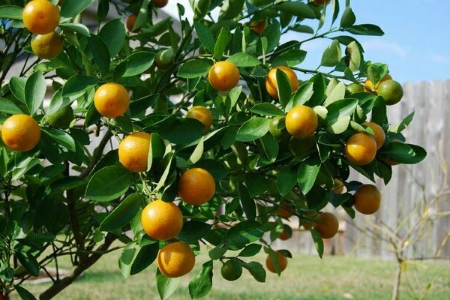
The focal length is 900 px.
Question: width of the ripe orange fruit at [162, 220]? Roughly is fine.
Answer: Best guess: 4 centimeters.

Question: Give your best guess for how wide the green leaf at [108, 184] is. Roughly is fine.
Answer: About 3 centimeters across.

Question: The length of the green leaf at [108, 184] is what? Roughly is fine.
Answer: I make the green leaf at [108, 184] about 5 centimeters.

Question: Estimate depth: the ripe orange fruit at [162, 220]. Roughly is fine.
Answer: That's 86 centimeters.

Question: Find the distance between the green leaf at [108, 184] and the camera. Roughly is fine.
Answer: Its depth is about 91 centimeters.

